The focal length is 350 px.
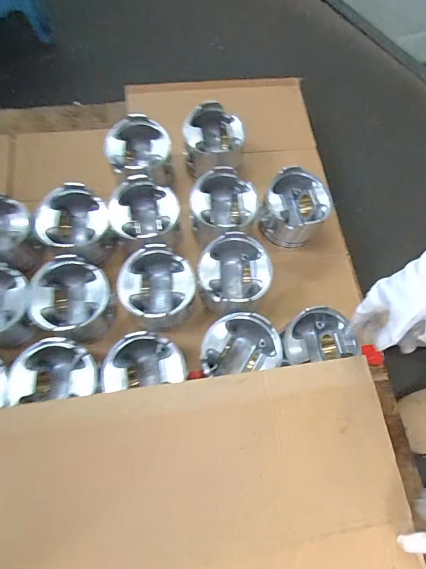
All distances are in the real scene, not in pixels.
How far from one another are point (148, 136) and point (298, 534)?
0.647 meters

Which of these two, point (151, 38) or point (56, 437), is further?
point (151, 38)

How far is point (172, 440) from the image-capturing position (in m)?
0.441

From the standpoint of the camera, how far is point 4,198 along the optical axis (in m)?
0.558

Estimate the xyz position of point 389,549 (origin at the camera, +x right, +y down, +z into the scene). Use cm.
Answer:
(20.8, 31.2, 41.4)

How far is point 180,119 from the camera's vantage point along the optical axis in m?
0.858

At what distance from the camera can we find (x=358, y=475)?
438 mm

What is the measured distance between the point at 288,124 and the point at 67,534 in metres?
1.013

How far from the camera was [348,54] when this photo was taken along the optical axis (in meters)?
1.128

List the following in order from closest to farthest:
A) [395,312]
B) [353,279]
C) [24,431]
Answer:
[395,312], [24,431], [353,279]

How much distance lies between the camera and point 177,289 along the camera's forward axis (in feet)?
1.725

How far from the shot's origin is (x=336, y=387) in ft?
1.524

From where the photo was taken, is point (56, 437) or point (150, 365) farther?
point (150, 365)

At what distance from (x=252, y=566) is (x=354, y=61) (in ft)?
4.241

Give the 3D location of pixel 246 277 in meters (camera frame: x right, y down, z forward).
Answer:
(0.055, -0.012, 0.574)

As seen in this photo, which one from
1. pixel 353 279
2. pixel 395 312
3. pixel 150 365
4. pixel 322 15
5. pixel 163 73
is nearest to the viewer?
pixel 395 312

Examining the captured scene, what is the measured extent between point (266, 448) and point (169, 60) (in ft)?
3.448

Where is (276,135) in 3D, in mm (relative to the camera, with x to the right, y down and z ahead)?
(184, -430, 1016)

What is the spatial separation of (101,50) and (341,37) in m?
0.807

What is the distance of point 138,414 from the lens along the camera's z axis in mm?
440

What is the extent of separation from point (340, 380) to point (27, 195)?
77.6 cm

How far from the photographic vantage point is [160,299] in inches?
22.15

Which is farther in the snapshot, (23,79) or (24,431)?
(23,79)
